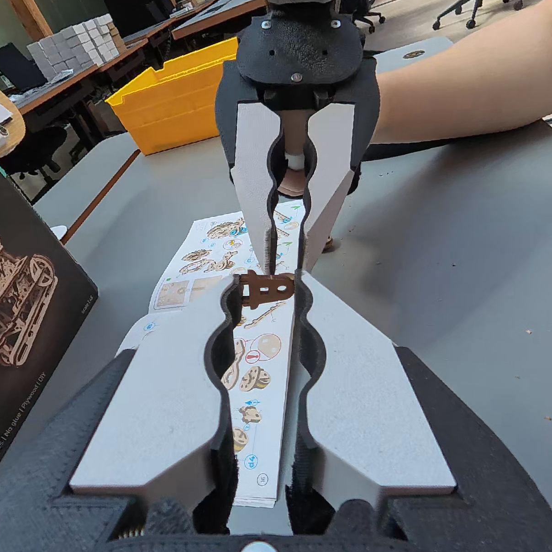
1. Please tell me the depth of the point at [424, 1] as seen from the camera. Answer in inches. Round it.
185 in
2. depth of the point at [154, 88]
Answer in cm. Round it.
61 cm
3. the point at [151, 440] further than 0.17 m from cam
no
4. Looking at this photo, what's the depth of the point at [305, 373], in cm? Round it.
23 cm
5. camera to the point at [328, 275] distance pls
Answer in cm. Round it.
30 cm
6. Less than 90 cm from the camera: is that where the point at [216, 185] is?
yes
